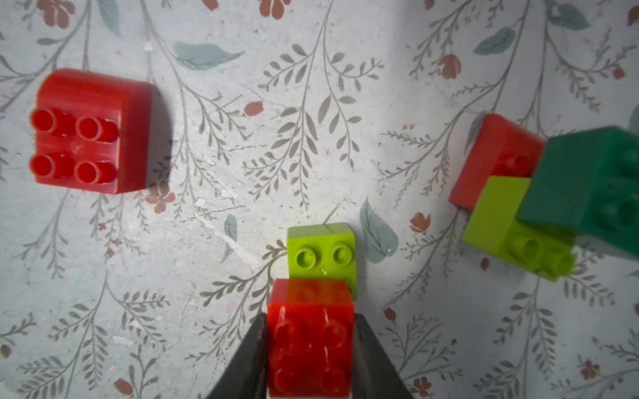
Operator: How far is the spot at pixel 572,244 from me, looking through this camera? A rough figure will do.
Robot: 9 centimeters.
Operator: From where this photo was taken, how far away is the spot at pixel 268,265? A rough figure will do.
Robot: 12 centimeters.
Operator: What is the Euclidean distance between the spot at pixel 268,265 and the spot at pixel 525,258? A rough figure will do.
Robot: 11 centimeters.
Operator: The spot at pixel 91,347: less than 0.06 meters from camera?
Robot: Nope.
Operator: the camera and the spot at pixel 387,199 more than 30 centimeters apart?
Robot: Nope.
